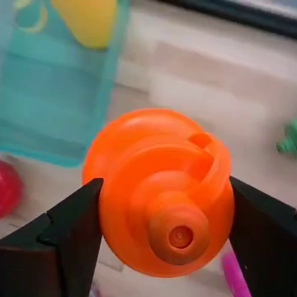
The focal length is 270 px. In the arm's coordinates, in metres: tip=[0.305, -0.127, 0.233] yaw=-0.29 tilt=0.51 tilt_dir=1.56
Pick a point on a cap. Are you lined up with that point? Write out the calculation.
Cap: at (113, 187)
Going straight down, the gripper lands at: (168, 194)
Offset right in the image ≈ -0.016 m
Offset up in the image ≈ 0.002 m
Image right, in the arm's axes = (cos(yaw), sin(yaw)) = (cos(-0.29), sin(-0.29)) = (0.958, -0.286)
Image up, in the arm's axes = (-sin(yaw), cos(yaw)) = (0.286, 0.958)
Move = offset right × image right + offset up × image up = -0.016 × (0.958, -0.286) + 0.002 × (0.286, 0.958) = (-0.015, 0.006) m
Target = tip + move = (0.305, -0.127) + (-0.015, 0.006) = (0.290, -0.121) m
Length of the move = √((-0.015)² + 0.006²) = 0.016 m
Lined up (within 0.02 m)? 0.016 < 0.02, so yes
